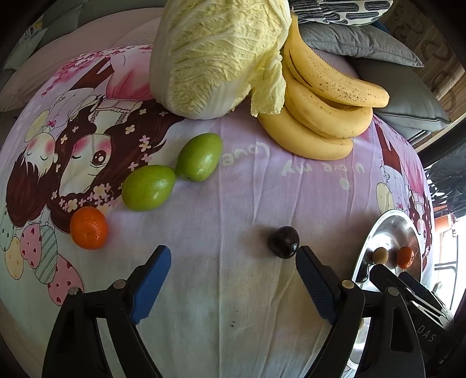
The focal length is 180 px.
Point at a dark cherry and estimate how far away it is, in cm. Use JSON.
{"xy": [283, 242], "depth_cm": 15.4}
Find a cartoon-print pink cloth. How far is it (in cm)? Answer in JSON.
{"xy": [233, 189], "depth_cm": 17.7}
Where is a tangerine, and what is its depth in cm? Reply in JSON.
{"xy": [88, 228], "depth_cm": 11.8}
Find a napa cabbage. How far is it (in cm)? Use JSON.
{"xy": [215, 52], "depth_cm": 9.0}
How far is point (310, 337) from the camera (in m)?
0.142
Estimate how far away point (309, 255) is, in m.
0.100
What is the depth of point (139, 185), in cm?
13.6
